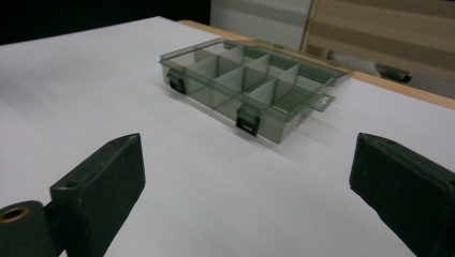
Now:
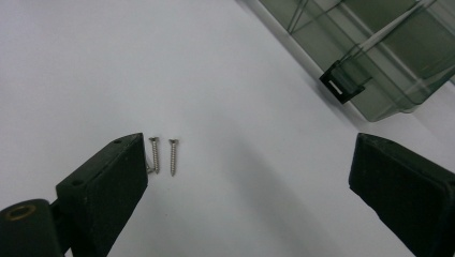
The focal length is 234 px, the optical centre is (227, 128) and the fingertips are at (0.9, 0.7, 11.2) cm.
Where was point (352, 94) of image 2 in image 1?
[255, 125]
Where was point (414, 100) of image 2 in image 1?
[291, 113]
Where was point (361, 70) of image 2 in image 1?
[253, 107]
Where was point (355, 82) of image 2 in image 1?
[251, 114]
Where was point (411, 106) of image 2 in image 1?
[290, 119]
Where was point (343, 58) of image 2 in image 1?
[241, 105]
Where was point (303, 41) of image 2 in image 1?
[222, 110]
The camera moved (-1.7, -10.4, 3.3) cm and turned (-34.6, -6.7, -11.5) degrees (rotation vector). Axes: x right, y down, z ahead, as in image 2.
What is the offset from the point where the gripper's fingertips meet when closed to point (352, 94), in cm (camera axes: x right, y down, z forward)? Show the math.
Same point in image 1: (255, 125)
Lens distortion: small
Corrected for the turn = (255, 125) rotated by (34.6, 6.7, 11.5) degrees = (310, -28)
Parallax in y = -28 - 94 = -122 px
Pixels from centre = -28 - 128 = -156 px
Depth = (focal length × move down - pixels from centre × move ahead) / parallax = (234 × (-10.4) - (-156) × 3.3) / (-122) = (-2433.6 - (-514.8)) / (-122) = -1918.8 / (-122) = 15.7 cm
Right of the camera = (x - centre x) × depth / focal length = (352 - 227) × 15.7 / 234 = 8.4 cm
Down from the camera = (y - centre y) × depth / focal length = (94 - 128) × 15.7 / 234 = -2.3 cm
From the fingertips = (right, down, depth) - fingertips = (8.4, -2.3, 15.7) - (0.9, 0.7, 11.2) = (7.5, -3.0, 4.5) cm
Is that point where the fingertips would close? no
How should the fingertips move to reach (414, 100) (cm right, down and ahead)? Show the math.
Same point in image 1: (291, 113)
Lens distortion: small
Corrected for the turn = (291, 113) rotated by (34.6, 6.7, 11.5) degrees = (362, -38)
Parallax in y = -38 - 100 = -138 px
Pixels from centre = -38 - 128 = -166 px
Depth = (focal length × move down - pixels from centre × move ahead) / parallax = (234 × (-10.4) - (-166) × 3.3) / (-138) = (-2433.6 - (-547.8)) / (-138) = -1885.8 / (-138) = 13.7 cm
Right of the camera ≈ 11.1 cm
Down from the camera ≈ -1.7 cm
From the fingertips = (right, down, depth) - fingertips = (11.1, -1.7, 13.7) - (0.9, 0.7, 11.2) = (10.2, -2.4, 2.5) cm
Is that point where the fingertips would close? no
